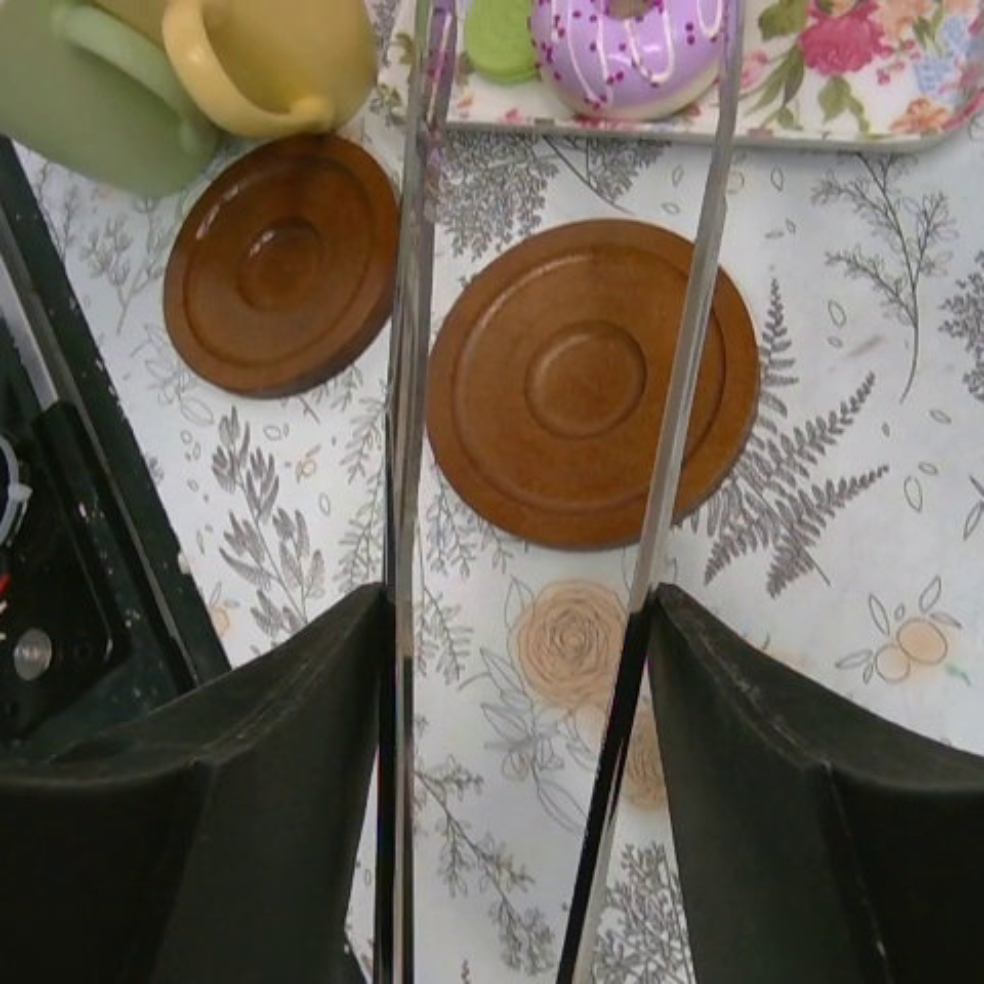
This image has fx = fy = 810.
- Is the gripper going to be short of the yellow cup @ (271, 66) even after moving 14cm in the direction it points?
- yes
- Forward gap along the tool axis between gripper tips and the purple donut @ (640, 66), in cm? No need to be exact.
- approximately 18cm
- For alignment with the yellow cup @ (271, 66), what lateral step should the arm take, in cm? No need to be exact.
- left: 9cm
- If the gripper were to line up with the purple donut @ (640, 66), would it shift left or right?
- right
